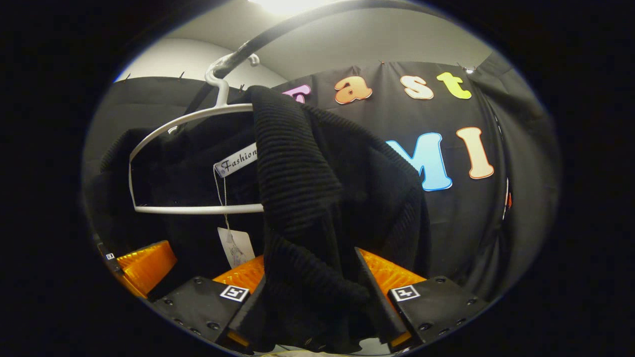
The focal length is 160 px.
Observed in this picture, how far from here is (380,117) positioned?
2.297 ft

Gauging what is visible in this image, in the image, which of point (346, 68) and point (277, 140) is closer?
point (277, 140)

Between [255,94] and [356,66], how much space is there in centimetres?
110.7

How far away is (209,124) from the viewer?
0.378 feet

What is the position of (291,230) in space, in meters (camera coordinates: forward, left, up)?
(0.074, 0.013, -0.028)

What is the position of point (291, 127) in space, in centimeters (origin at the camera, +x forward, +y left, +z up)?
(9.0, 1.5, 3.4)

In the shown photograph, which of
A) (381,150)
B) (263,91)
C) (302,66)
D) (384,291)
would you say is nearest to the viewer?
(384,291)

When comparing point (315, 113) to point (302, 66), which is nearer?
point (315, 113)

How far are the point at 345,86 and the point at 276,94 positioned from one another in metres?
0.928

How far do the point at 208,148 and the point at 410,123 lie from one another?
789 millimetres

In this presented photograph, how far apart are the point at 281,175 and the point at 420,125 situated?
30.78 inches

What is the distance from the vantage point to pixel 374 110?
71.9 cm

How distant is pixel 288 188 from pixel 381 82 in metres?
0.990

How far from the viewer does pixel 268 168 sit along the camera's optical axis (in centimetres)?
7.9

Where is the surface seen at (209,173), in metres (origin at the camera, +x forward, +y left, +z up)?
(0.122, 0.098, 0.005)

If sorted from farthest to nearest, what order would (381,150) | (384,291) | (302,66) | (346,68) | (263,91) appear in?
(302,66), (346,68), (381,150), (263,91), (384,291)

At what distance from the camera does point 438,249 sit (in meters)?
0.496

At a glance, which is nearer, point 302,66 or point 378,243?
point 378,243

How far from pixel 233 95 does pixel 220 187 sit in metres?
1.306

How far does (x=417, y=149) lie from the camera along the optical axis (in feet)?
1.985

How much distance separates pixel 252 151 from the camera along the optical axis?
0.416 feet

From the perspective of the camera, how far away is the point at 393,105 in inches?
26.67

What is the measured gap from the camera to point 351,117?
76.7 centimetres
